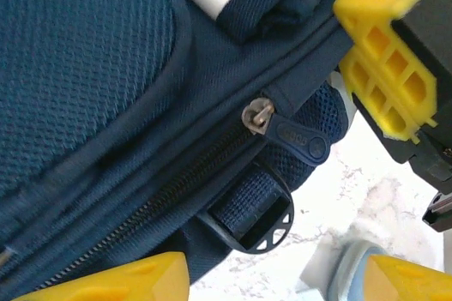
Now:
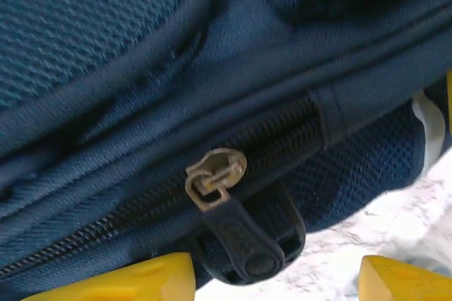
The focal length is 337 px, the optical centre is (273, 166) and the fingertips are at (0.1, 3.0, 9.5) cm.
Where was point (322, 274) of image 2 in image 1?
[272, 278]
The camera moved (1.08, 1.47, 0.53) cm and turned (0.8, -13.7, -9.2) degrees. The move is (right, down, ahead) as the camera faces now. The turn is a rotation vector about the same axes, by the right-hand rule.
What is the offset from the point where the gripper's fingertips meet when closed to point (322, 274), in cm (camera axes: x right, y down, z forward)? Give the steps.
In image 1: (272, 278)
Lens distortion: small
With the camera's turn undone = (272, 278) rotated by (-0.8, 13.7, 9.2) degrees = (335, 291)
Disparity in y = 291 − 274 = 17 px
Pixels from centre = 291 − 166 = 125 px
Depth = (focal length × move down − pixels from centre × move ahead) ÷ disparity = (337 × 1.47 − 125 × 0.53) ÷ 17 = (495.39 − 66.25) ÷ 17 = 429.14 ÷ 17 = 25.2 cm
Right of the camera = (x − centre x) × depth ÷ focal length = (322 − 273) × 25.2 ÷ 337 = 3.7 cm
Down from the camera = (y − centre y) × depth ÷ focal length = (274 − 166) × 25.2 ÷ 337 = 8.1 cm
Offset = (right, down, depth) − fingertips = (3.7, 8.1, 25.2) − (0.1, 3.0, 9.5) = (3.6, 5.1, 15.7) cm
If I closed now, would that point be between the fingertips? no
